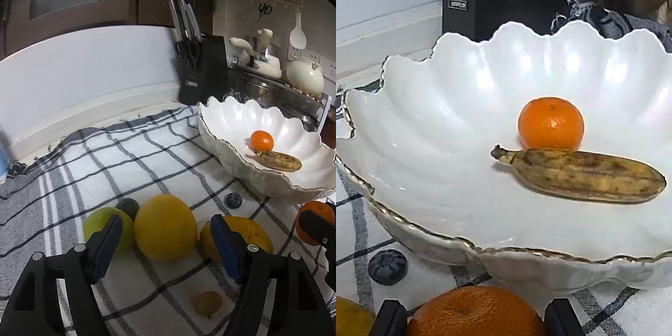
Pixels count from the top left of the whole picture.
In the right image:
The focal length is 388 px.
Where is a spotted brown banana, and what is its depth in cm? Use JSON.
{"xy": [588, 173], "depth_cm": 21.6}
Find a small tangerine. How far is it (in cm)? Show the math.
Pixel: (551, 123)
Edges: (518, 123), (584, 123)
Size in pixels = 584 - 518 = 66 px
True size: about 4.6 cm
Distance from the camera = focal length * true size / size in pixels = 388 * 4.6 / 66 = 27.0 cm
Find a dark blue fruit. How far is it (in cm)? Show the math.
Pixel: (389, 266)
Edges: (366, 267), (408, 267)
Size in pixels = 408 - 366 = 42 px
True size: about 2.4 cm
Distance from the camera = focal length * true size / size in pixels = 388 * 2.4 / 42 = 22.2 cm
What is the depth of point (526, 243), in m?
0.215
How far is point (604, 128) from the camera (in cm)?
29.8
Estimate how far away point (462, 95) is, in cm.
31.9
